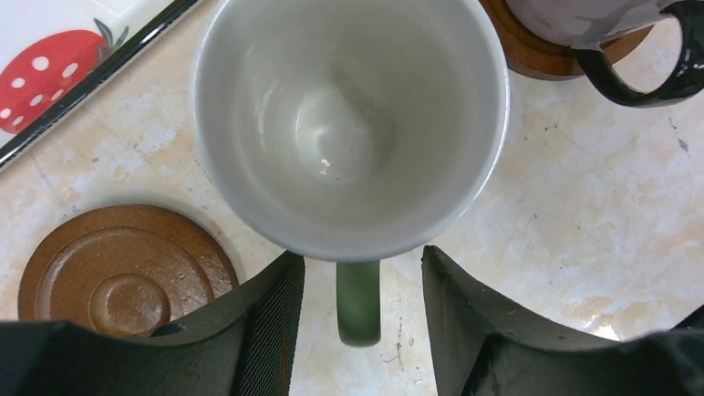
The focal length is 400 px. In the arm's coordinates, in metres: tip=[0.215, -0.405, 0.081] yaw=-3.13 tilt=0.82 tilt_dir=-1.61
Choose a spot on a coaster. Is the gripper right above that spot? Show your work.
Coaster: at (129, 267)
Going straight down, the gripper lands at: (363, 255)
Offset right in the image ≈ -0.115 m
Offset up in the image ≈ -0.017 m
Image right, in the arm's axes = (cos(yaw), sin(yaw)) = (cos(-3.13), sin(-3.13)) = (-1.000, -0.012)
Image up, in the arm's axes = (-sin(yaw), cos(yaw)) = (0.012, -1.000)
Move = offset right · image right + offset up · image up = -0.115 · (-1.000, -0.012) + (-0.017) · (0.012, -1.000) = (0.115, 0.018) m
Target = tip + move = (0.215, -0.405) + (0.115, 0.018) = (0.330, -0.387) m
Distance to move = √(0.115² + 0.018²) = 0.116 m
Lined up (within 0.02 m)? 0.116 ≥ 0.02, so no
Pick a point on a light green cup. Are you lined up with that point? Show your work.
Light green cup: at (349, 99)
Going straight down, the gripper lands at: (363, 255)
Offset right in the image ≈ -0.005 m
Offset up in the image ≈ 0.054 m
Image right, in the arm's axes = (cos(yaw), sin(yaw)) = (cos(-3.13), sin(-3.13)) = (-1.000, -0.012)
Image up, in the arm's axes = (-sin(yaw), cos(yaw)) = (0.012, -1.000)
Move = offset right · image right + offset up · image up = -0.005 · (-1.000, -0.012) + 0.054 · (0.012, -1.000) = (0.006, -0.054) m
Target = tip + move = (0.215, -0.405) + (0.006, -0.054) = (0.221, -0.459) m
Distance to move = √(0.006² + (-0.054)²) = 0.054 m
Lined up (within 0.02 m)? 0.054 ≥ 0.02, so no
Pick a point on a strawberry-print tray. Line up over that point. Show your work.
Strawberry-print tray: at (56, 35)
Going straight down, the gripper lands at: (363, 255)
Offset right in the image ≈ -0.149 m
Offset up in the image ≈ 0.100 m
Image right, in the arm's axes = (cos(yaw), sin(yaw)) = (cos(-3.13), sin(-3.13)) = (-1.000, -0.012)
Image up, in the arm's axes = (-sin(yaw), cos(yaw)) = (0.012, -1.000)
Move = offset right · image right + offset up · image up = -0.149 · (-1.000, -0.012) + 0.100 · (0.012, -1.000) = (0.150, -0.098) m
Target = tip + move = (0.215, -0.405) + (0.150, -0.098) = (0.365, -0.503) m
Distance to move = √(0.150² + (-0.098)²) = 0.179 m
Lined up to begin with (within 0.02 m)? 0.179 ≥ 0.02, so no
